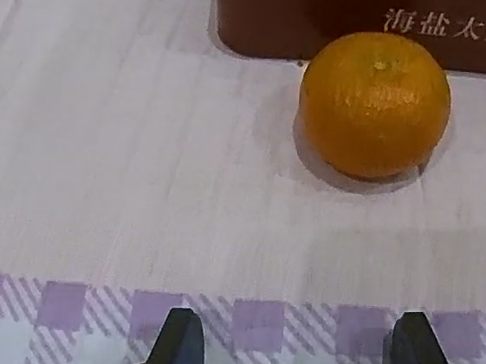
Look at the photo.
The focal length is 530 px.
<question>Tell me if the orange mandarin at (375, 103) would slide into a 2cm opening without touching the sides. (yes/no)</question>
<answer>No</answer>
